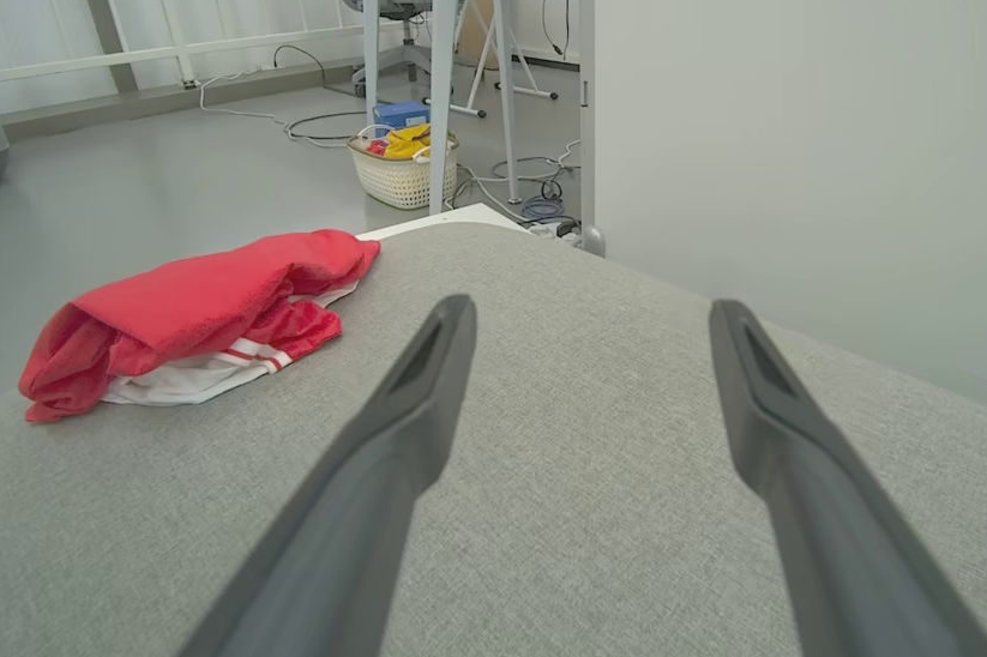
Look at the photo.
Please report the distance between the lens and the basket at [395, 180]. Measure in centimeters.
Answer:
154.5
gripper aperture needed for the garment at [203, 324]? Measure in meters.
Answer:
0.091
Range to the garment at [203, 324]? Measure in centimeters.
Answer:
34.8
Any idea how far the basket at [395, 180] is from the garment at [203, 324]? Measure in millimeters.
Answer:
1246
